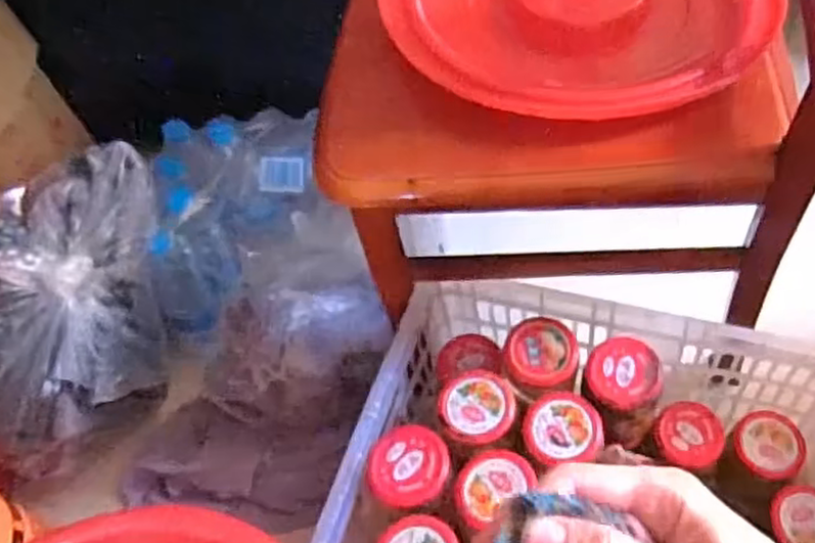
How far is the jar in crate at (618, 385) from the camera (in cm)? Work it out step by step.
Endpoints: (625, 335), (625, 448)
Real span ≈ 11.3 cm
Span in the image = 448 - 335 = 113 px
Focal length ≈ 720 px
Distance = focal length × real span / span in the image = 720 × 11.3 / 113 = 72.0 cm
